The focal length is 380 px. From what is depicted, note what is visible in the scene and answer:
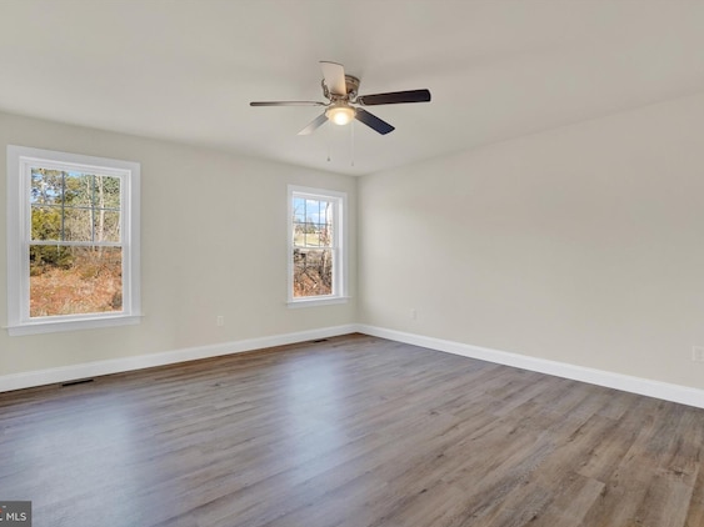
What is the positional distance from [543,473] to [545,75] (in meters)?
2.68

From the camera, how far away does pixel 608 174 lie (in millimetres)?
3656

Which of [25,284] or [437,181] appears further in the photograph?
[437,181]

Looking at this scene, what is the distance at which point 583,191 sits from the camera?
12.5 feet

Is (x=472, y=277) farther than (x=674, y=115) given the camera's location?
Yes

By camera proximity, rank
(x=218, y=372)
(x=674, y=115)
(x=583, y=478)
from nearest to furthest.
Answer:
1. (x=583, y=478)
2. (x=674, y=115)
3. (x=218, y=372)

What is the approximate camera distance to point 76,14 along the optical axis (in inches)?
82.4

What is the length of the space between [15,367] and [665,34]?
566cm

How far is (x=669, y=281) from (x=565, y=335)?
1.00 metres

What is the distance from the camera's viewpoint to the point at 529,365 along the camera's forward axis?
13.9 ft

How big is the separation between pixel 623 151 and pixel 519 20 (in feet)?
6.75

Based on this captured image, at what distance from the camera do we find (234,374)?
4.01 meters

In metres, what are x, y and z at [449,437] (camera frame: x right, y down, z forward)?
(0.67, 1.19, 2.65)

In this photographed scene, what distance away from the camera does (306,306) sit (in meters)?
5.62

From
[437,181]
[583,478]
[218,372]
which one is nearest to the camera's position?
[583,478]

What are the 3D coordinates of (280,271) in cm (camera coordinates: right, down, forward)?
(-100, 11, 533)

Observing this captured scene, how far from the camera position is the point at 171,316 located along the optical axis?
441cm

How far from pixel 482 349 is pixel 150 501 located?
3749mm

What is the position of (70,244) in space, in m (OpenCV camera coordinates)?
(-2.82, -0.19, 3.79)

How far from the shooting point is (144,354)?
13.8 ft

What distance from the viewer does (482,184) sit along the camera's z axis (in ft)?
15.2

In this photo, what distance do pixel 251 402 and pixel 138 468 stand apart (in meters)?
1.10

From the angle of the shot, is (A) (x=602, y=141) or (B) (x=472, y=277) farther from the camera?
(B) (x=472, y=277)
